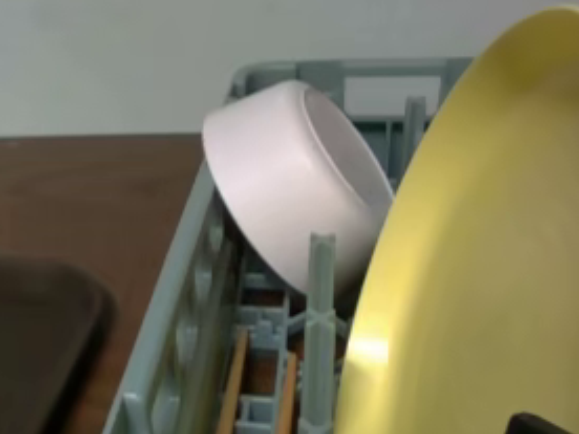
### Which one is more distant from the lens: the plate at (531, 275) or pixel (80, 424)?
Pixel (80, 424).

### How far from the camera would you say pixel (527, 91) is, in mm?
236 mm.

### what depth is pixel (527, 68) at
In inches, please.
9.0 in.

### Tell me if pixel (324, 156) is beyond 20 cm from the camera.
Yes.

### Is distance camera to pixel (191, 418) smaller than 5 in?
No.

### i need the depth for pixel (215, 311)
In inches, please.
12.3 in.

